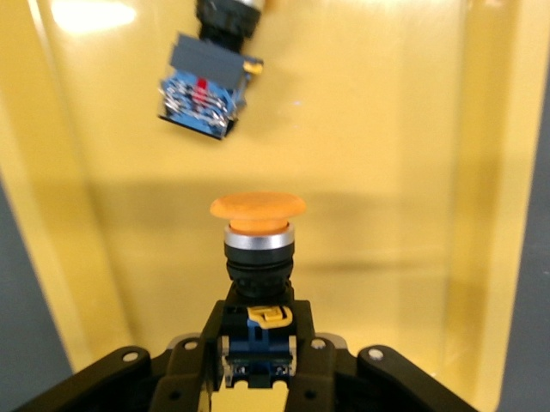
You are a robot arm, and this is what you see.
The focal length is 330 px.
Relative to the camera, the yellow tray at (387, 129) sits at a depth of 0.182 meters.
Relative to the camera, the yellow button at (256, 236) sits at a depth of 0.124 meters.
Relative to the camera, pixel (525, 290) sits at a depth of 0.210 meters.
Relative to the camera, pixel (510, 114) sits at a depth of 0.153 meters.
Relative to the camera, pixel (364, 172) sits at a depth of 0.190 meters.
